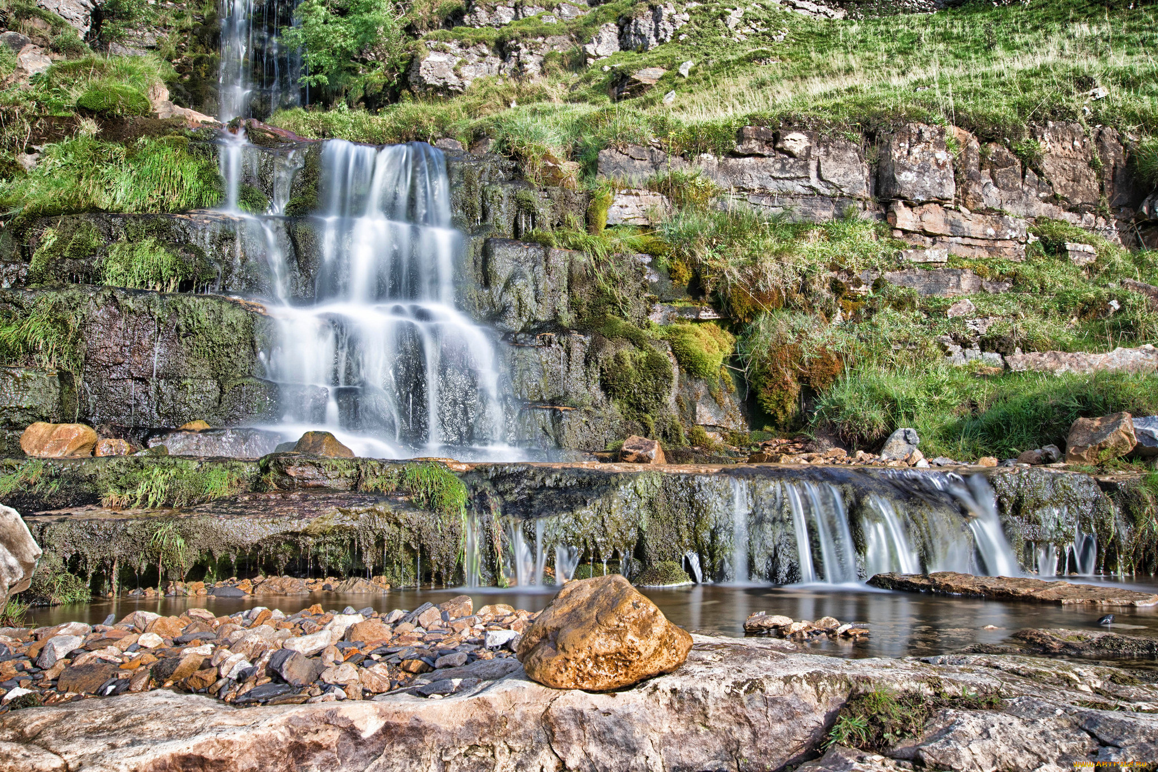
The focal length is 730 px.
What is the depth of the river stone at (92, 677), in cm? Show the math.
Edge pixels: (57, 684), (120, 676)
True span ≈ 24.1 cm
Span in pixels = √((120 - 57)² + (684 - 676)²) = 64 px
Distance from the camera = focal length · true span / span in pixels = 730 · 24.1 / 64 = 274.9 cm
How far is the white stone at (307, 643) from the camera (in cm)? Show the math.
Edge pixels: (283, 647), (331, 635)
True span ≈ 20.6 cm
Span in pixels = √((331 - 283)² + (647 - 635)²) = 49 px
Distance from the camera = focal length · true span / span in pixels = 730 · 20.6 / 49 = 306.9 cm
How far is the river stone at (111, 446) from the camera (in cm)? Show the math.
Edge pixels: (94, 448), (131, 446)
True span ≈ 35.1 cm
Span in pixels = √((131 - 94)² + (448 - 446)²) = 37 px
Distance from the camera = focal length · true span / span in pixels = 730 · 35.1 / 37 = 692.5 cm
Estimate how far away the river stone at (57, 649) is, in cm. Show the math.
Edge pixels: (37, 665), (80, 636)
True span ≈ 21.3 cm
Span in pixels = √((80 - 37)² + (665 - 636)²) = 52 px
Distance from the camera = focal length · true span / span in pixels = 730 · 21.3 / 52 = 299.0 cm
